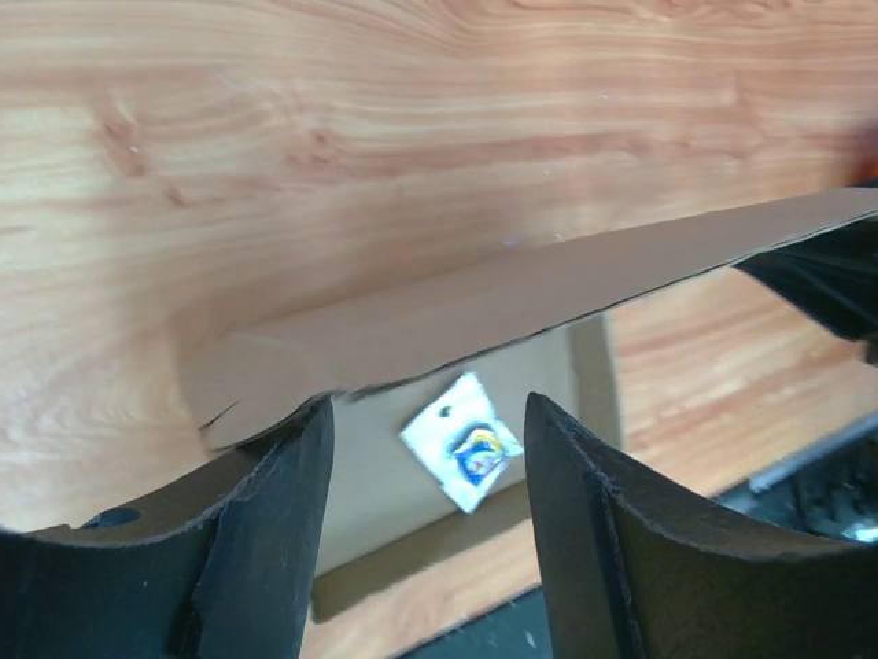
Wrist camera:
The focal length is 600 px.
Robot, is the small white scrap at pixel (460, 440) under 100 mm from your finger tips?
No
